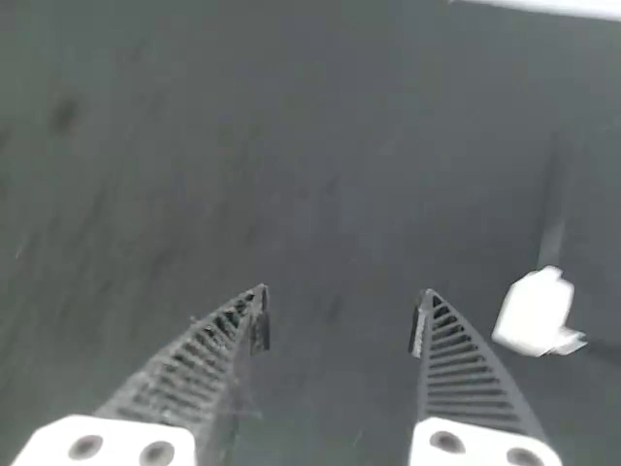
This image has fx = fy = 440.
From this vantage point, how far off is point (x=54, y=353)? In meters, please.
Approximately 0.289 m.
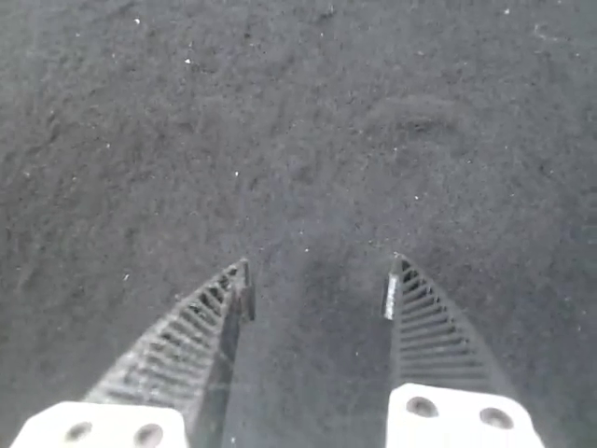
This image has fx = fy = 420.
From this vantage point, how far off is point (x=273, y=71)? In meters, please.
Approximately 0.159 m.
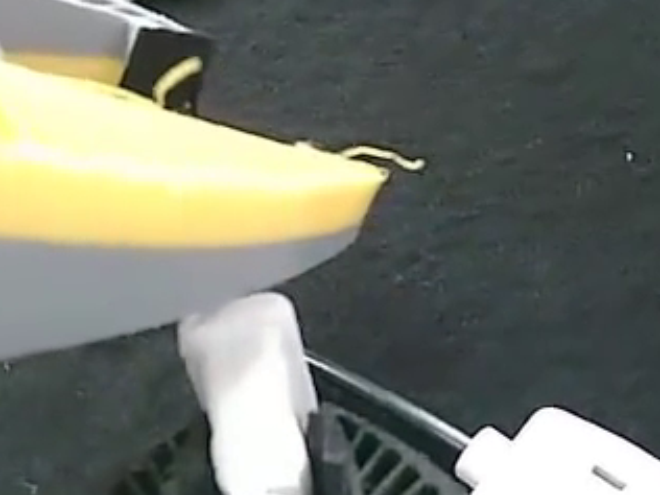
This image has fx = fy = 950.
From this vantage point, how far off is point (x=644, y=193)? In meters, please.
Approximately 0.227 m.
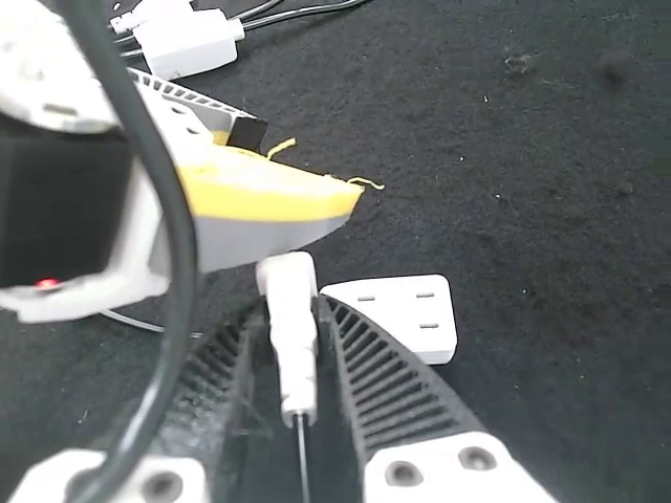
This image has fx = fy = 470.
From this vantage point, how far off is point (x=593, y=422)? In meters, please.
Approximately 0.165 m.
